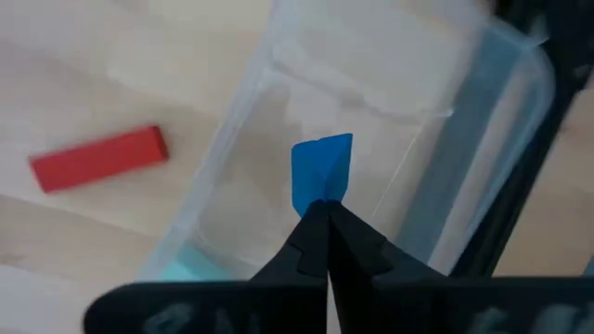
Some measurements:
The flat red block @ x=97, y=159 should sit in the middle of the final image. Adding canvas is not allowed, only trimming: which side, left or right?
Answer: Right
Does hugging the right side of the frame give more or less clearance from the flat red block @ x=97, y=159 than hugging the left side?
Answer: More
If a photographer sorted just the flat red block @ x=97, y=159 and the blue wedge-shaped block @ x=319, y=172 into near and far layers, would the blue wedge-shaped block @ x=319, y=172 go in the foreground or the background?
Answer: The foreground
